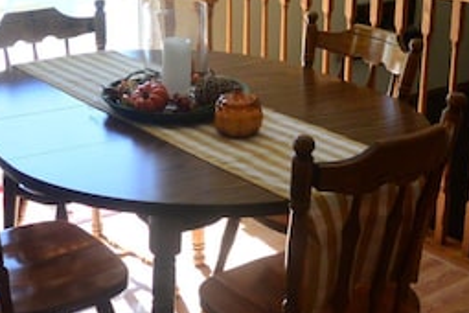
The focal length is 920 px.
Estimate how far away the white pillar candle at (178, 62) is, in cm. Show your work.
Edge pixels: (176, 36), (175, 95)
Actual size ≈ 14.6 cm
Size in the image = √((176 - 175)² + (95 - 36)²) = 59 px
Distance from the camera = focal length × actual size / size in the image = 920 × 14.6 / 59 = 227.7 cm
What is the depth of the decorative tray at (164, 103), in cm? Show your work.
Edge pixels: (107, 84), (242, 90)
Actual size ≈ 32.8 cm
Size in the image = √((242 - 107)² + (90 - 84)²) = 135 px
Distance from the camera = focal length × actual size / size in the image = 920 × 32.8 / 135 = 223.5 cm
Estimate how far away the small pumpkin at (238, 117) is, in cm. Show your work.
Edge pixels: (213, 115), (263, 115)
Actual size ≈ 11.4 cm
Size in the image = 263 - 213 = 50 px
Distance from the camera = focal length × actual size / size in the image = 920 × 11.4 / 50 = 209.8 cm
